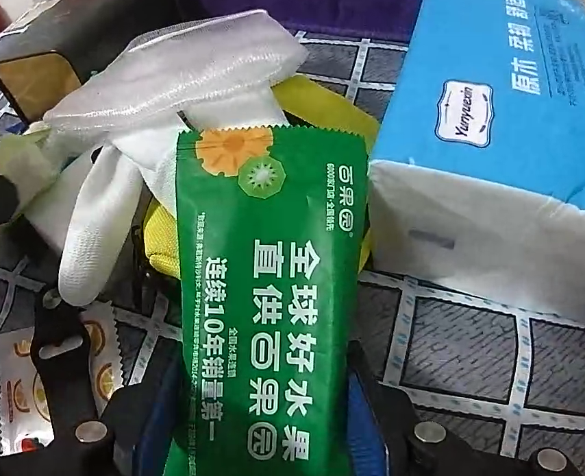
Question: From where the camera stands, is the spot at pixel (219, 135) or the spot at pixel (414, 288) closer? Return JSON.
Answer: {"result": "spot at pixel (219, 135)"}

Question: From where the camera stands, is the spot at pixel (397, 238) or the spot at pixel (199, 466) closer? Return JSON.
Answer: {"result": "spot at pixel (199, 466)"}

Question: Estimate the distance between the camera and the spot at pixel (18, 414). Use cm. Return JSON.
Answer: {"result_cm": 13.1}

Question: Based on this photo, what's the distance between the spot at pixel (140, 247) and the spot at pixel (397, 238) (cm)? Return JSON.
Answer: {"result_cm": 8.3}

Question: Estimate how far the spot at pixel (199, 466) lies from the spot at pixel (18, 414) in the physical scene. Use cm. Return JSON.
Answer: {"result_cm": 9.2}

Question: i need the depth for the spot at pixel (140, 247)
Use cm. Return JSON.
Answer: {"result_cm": 13.4}

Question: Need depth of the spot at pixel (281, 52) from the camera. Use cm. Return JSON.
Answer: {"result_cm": 11.7}

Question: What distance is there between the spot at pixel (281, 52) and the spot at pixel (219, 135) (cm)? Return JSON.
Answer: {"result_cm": 3.2}

